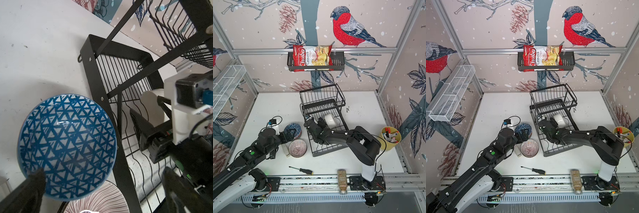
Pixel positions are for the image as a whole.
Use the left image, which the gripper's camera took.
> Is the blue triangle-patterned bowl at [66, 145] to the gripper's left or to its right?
For the blue triangle-patterned bowl at [66, 145], it's left.
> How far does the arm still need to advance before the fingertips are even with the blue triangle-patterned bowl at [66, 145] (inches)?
Around 3.0 inches forward.
